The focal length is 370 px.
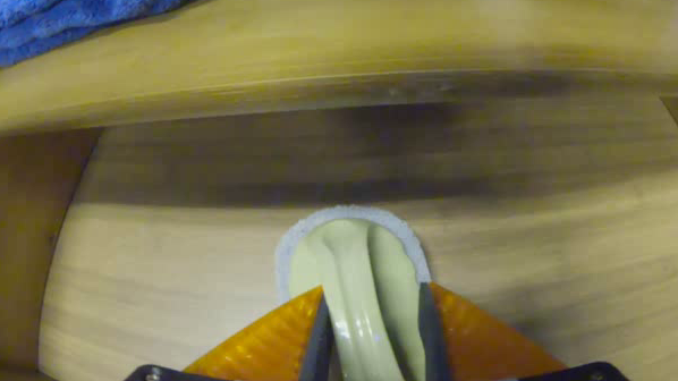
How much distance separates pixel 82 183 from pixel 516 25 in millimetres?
327

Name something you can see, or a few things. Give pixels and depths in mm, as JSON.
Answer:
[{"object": "open drawer", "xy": [553, 239], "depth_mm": 174}, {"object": "desk", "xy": [382, 24], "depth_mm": 116}]

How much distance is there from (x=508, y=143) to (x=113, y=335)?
11.28 inches

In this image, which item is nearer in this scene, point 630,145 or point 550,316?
point 550,316

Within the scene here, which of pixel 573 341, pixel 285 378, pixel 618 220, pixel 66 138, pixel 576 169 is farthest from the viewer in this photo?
pixel 66 138

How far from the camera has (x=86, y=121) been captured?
0.119 meters

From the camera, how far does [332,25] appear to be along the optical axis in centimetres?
11.8

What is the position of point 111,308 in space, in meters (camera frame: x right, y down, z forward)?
(-0.149, 0.091, 0.196)

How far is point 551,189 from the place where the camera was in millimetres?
190

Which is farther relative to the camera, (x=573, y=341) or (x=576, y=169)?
(x=576, y=169)

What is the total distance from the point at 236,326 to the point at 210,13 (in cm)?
17.3

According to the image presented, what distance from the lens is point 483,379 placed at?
0.258ft

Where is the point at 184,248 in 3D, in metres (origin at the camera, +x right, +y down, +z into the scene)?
(-0.095, 0.042, 0.211)

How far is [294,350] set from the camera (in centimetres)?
10.2

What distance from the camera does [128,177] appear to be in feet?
0.825

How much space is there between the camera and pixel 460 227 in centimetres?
18.9

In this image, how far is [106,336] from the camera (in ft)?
0.609

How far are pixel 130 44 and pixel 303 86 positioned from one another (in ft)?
0.307
